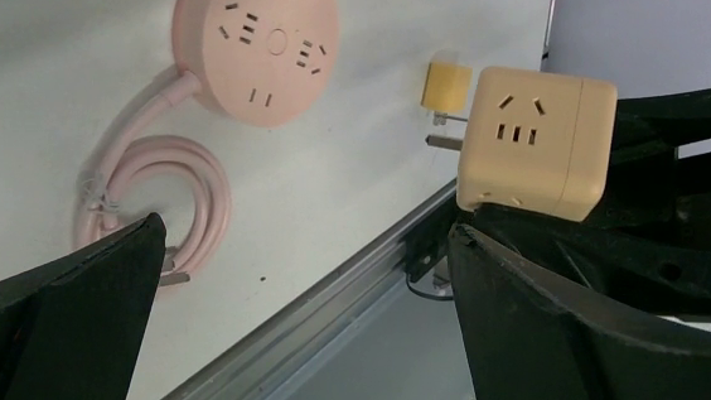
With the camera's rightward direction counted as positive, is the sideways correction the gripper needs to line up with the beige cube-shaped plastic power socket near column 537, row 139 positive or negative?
Positive
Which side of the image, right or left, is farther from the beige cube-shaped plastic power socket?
Left
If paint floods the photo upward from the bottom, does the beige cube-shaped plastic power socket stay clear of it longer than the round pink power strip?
No
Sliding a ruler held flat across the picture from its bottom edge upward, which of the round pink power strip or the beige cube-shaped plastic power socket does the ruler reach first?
The beige cube-shaped plastic power socket
